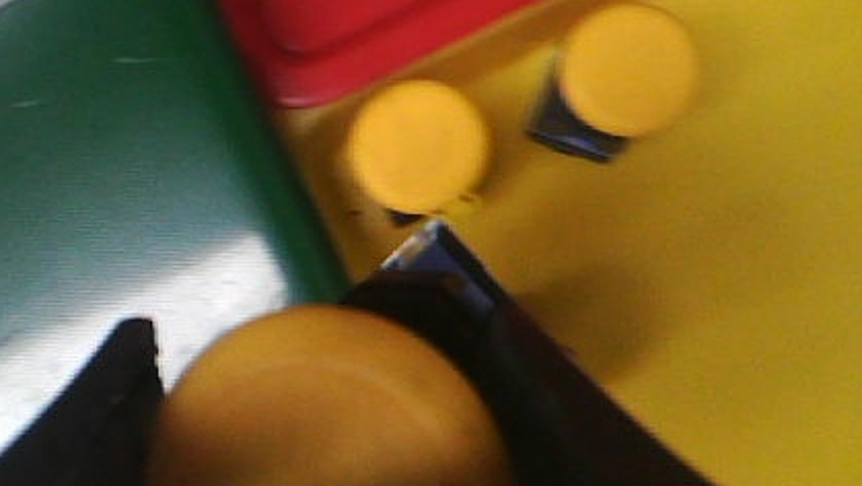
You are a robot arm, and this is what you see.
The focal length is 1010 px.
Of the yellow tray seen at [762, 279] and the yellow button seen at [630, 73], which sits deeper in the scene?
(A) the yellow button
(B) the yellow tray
B
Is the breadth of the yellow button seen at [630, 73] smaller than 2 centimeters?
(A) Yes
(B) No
B
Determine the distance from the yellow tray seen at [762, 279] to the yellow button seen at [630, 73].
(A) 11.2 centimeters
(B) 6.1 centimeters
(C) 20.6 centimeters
A
